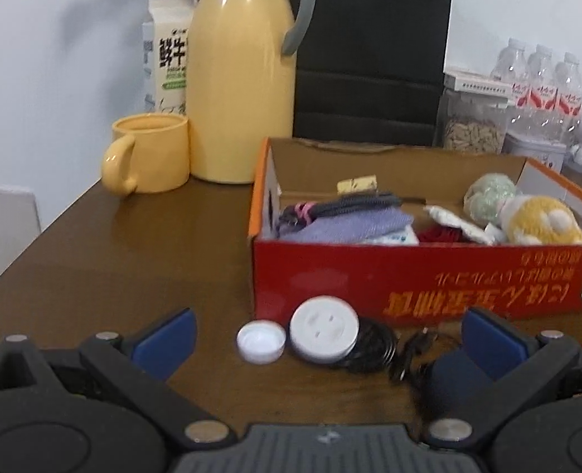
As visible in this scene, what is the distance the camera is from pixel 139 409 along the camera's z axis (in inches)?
2.72

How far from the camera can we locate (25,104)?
73.4 centimetres

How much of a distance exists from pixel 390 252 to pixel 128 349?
180 mm

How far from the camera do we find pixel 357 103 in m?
0.600

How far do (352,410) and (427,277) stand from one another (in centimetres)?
9.9

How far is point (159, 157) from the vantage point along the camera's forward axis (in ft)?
1.513

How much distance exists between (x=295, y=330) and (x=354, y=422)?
0.065 m

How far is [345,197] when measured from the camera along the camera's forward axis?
33.7 centimetres

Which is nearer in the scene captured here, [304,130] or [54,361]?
[54,361]

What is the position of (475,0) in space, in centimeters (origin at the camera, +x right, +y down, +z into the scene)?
(32.2, -41.8, 60.0)

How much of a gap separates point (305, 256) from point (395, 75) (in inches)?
17.20

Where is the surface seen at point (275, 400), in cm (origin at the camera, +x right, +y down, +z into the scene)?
(-1.1, 9.5, 22.9)

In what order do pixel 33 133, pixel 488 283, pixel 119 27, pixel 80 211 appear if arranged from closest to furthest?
pixel 488 283 → pixel 80 211 → pixel 119 27 → pixel 33 133

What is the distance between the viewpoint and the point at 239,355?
26.1 cm

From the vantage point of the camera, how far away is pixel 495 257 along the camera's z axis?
25.4 cm

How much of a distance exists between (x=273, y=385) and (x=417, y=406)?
86 mm

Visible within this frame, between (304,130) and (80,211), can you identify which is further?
(304,130)

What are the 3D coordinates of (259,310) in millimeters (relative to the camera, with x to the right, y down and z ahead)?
(-21, 49, 272)

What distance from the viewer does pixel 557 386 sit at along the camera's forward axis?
0.073 m

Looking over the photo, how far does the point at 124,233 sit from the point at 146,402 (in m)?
0.353

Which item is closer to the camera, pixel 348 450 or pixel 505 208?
pixel 348 450

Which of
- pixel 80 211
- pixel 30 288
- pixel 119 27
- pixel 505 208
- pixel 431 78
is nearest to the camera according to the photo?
pixel 30 288

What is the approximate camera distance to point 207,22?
43.0 centimetres
